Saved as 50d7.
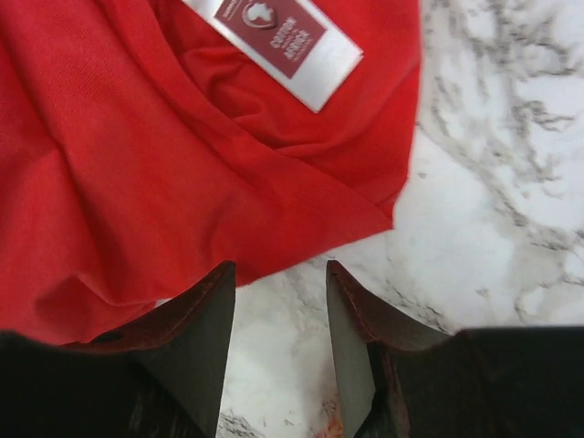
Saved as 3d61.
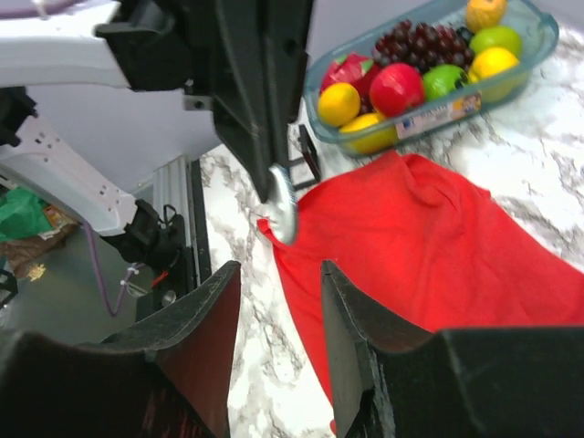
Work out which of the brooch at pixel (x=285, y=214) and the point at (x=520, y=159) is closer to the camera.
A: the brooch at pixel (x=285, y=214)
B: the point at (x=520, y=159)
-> A
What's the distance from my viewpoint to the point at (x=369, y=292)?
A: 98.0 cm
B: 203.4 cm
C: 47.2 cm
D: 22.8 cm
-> C
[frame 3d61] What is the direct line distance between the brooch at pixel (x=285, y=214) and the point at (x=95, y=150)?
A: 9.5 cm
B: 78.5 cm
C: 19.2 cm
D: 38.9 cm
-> B
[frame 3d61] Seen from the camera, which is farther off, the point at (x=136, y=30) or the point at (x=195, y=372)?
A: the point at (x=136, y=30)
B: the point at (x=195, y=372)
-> A
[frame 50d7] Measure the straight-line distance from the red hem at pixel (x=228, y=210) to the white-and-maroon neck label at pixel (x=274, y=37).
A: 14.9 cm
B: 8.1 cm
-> B
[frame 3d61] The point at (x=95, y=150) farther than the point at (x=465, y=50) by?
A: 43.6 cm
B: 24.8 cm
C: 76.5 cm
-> B
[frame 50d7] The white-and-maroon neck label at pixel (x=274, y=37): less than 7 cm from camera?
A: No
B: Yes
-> A
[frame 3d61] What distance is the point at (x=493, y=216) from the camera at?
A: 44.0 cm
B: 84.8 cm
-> A
